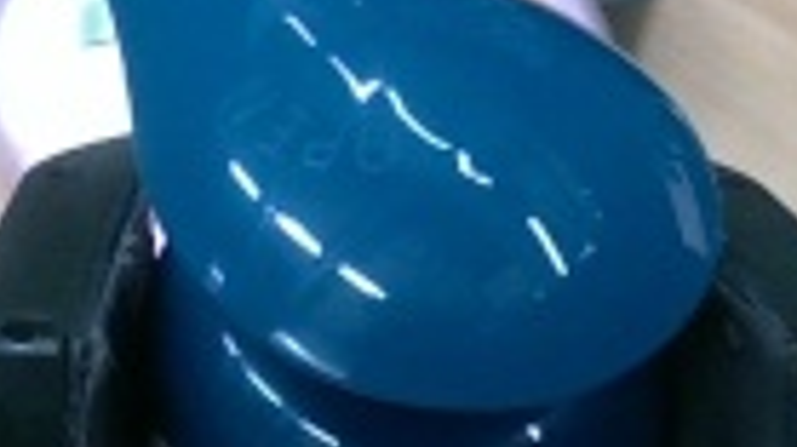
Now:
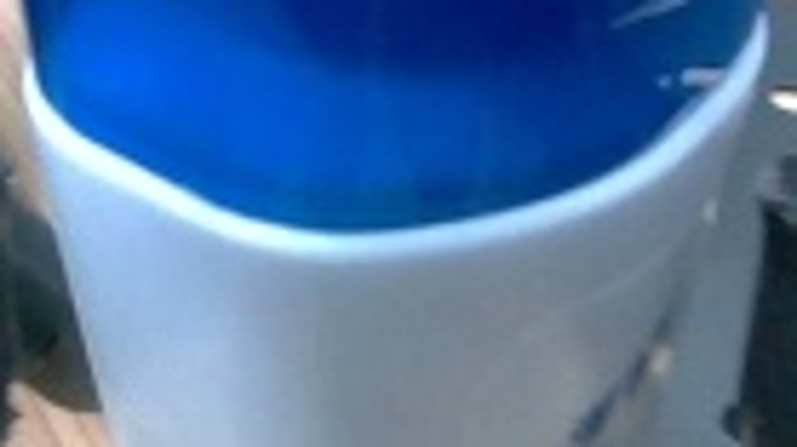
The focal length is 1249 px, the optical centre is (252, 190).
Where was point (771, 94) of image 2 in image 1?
out of view
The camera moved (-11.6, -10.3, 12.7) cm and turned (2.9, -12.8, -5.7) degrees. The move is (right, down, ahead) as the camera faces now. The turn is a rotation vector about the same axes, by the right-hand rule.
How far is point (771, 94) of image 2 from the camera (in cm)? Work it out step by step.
Same point in image 1: out of view, so can't triangulate
Estimated depth ≈ 26.9 cm
